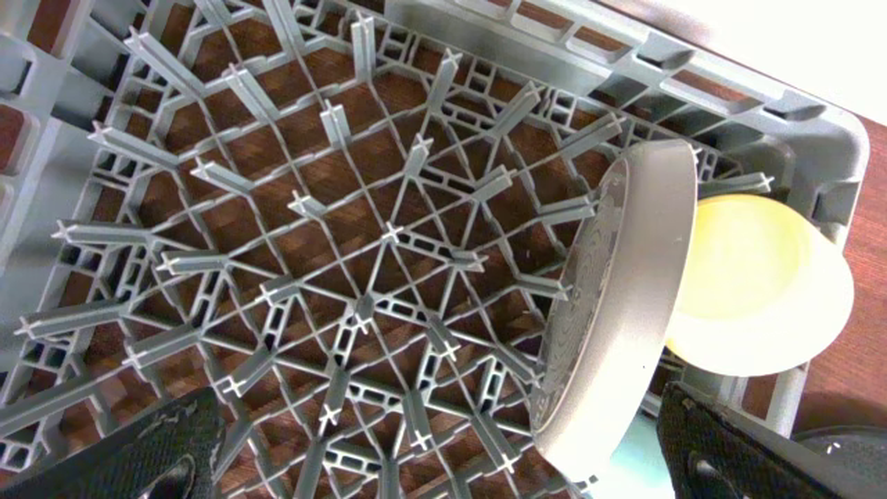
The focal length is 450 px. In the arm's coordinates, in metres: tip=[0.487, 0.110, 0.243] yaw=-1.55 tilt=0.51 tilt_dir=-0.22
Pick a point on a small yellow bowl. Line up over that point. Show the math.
Small yellow bowl: at (765, 298)
Spot straight below the gripper: (398, 309)
Offset right in the image: about 0.199 m
Offset up in the image: about 0.014 m
Image right, in the arm's axes = (cos(yaw), sin(yaw)) = (cos(-1.55), sin(-1.55)) = (0.021, -1.000)
Image up, in the arm's axes = (-sin(yaw), cos(yaw)) = (1.000, 0.021)
Move = offset right * image right + offset up * image up = 0.199 * (0.021, -1.000) + 0.014 * (1.000, 0.021) = (0.018, -0.199) m
New position = tip + move = (0.487, 0.110) + (0.018, -0.199) = (0.505, -0.089) m
Distance to move = sqrt(0.018^2 + (-0.199)^2) = 0.200 m
Already lined up (within 0.02 m)? 0.200 >= 0.02, so no
